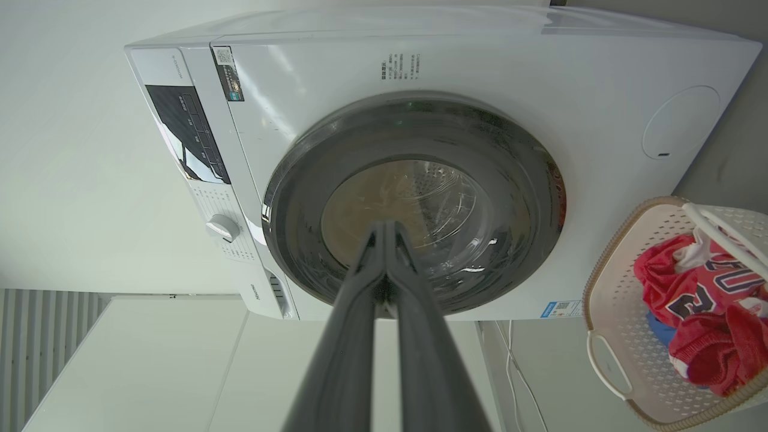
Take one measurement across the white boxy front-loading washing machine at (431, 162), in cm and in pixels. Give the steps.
True size ≈ 81.9 cm
Edges: (177, 162), (690, 162)
Size in pixels = 690 - 177 = 513 px
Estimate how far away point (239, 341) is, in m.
1.37
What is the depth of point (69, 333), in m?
1.64
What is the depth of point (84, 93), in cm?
93.9
